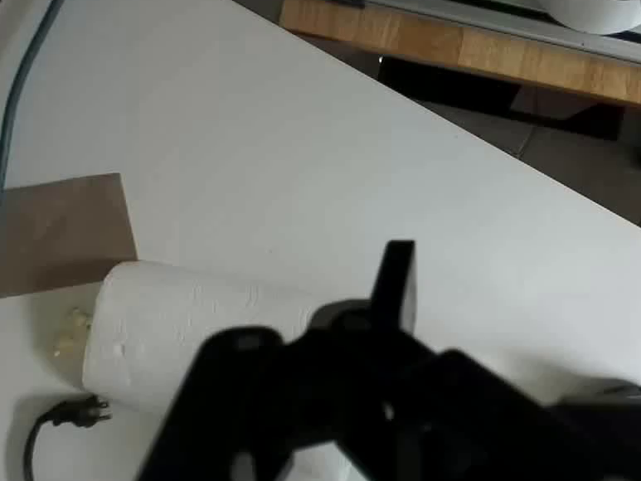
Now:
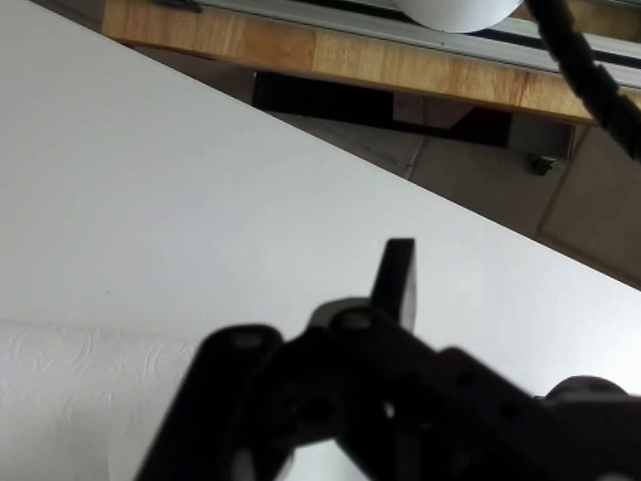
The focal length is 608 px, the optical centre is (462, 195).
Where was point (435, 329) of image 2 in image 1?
[554, 311]
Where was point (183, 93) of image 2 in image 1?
[344, 80]
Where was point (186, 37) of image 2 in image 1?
[350, 30]
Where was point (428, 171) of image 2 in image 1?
[535, 159]
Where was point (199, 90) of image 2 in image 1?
[357, 78]
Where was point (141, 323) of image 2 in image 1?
[296, 281]
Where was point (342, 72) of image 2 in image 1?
[485, 67]
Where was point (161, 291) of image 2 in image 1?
[314, 254]
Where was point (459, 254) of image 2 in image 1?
[582, 242]
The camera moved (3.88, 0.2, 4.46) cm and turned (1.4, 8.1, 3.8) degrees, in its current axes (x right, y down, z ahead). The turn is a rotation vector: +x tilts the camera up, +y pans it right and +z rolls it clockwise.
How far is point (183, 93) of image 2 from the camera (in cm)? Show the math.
Same point in image 1: (344, 80)
Lens distortion: small
With the camera's turn undone = (344, 80) rotated by (-1.4, -8.1, -3.8) degrees = (245, 102)
Shift in x = 245 - 183 = 62 px
Pixels from centre = 245 - 462 = -217 px
Depth = (focal length * move right - pixels from centre * move ahead) / shift = (608 * 3.88 - (-217) * 4.46) / 62 = (2359.04 - (-967.82)) / 62 = 3326.86 / 62 = 53.7 cm
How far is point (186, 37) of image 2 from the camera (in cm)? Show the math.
Same point in image 1: (350, 30)
Lens distortion: small
With the camera's turn undone = (350, 30) rotated by (-1.4, -8.1, -3.8) degrees = (248, 51)
Shift in x = 248 - 186 = 62 px
Pixels from centre = 248 - 462 = -214 px
Depth = (focal length * move right - pixels from centre * move ahead) / shift = (608 * 3.88 - (-214) * 4.46) / 62 = (2359.04 - (-954.44)) / 62 = 3313.48 / 62 = 53.4 cm
